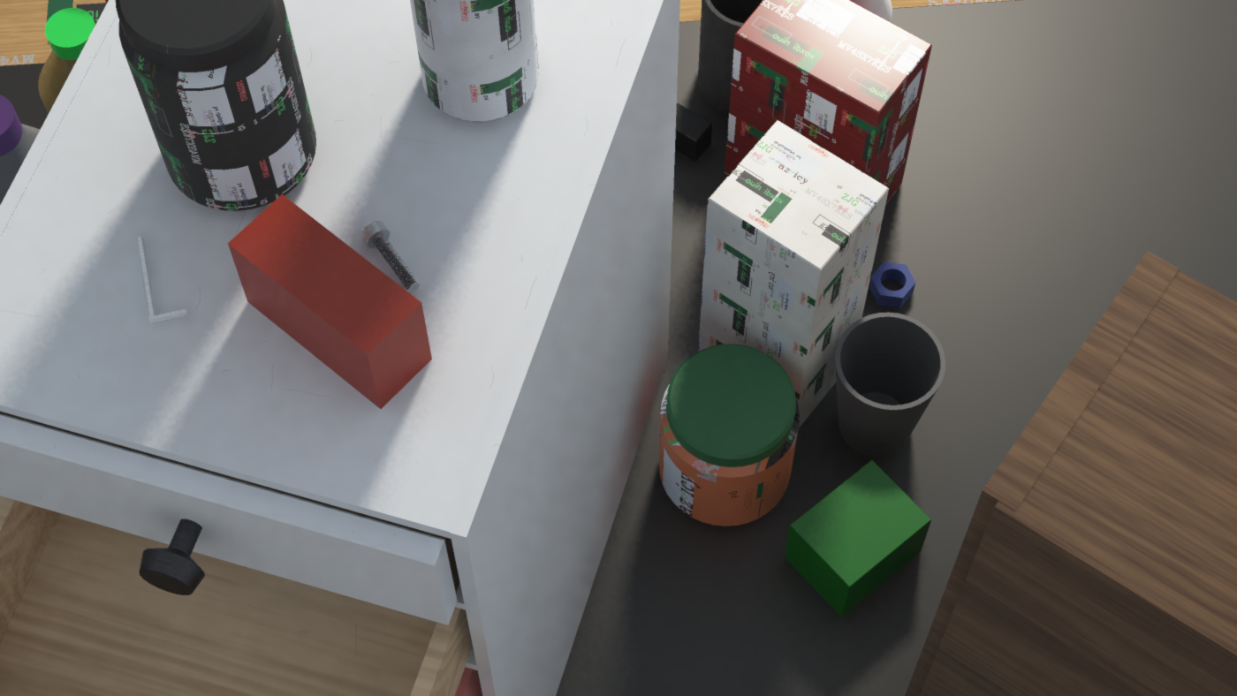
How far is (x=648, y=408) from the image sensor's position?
1.292 m

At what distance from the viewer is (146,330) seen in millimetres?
859

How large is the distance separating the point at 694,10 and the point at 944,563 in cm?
108.9

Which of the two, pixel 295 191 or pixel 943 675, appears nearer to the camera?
pixel 295 191

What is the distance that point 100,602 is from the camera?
970mm

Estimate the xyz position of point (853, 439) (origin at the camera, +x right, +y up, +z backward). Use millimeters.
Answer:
(149, -58, -1271)

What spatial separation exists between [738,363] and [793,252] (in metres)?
0.114

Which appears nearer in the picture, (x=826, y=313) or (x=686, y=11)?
(x=826, y=313)

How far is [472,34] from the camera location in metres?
0.847

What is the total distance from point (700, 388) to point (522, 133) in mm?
328

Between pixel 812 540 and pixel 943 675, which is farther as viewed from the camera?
pixel 812 540

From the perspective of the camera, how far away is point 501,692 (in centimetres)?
100.3

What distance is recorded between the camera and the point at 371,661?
955 mm

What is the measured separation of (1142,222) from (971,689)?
1.338 ft

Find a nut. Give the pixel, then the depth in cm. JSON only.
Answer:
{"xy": [894, 274], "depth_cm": 133.9}

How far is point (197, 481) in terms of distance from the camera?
0.835 meters

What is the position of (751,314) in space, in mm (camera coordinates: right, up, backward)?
(79, 20, -1202)

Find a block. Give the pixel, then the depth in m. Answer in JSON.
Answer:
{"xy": [856, 538], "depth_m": 1.203}

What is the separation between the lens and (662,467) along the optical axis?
125.2 cm
